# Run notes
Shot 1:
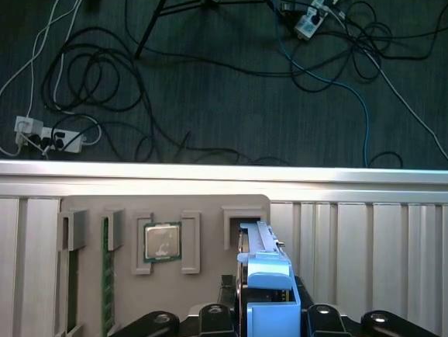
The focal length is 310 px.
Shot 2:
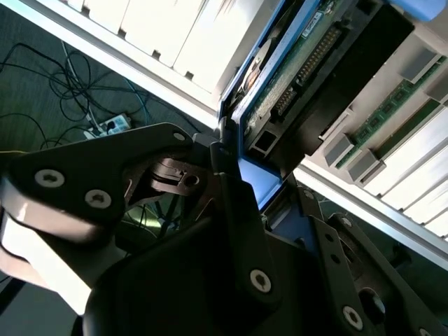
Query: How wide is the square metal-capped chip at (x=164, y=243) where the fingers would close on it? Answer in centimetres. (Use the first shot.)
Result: ~3.5 cm
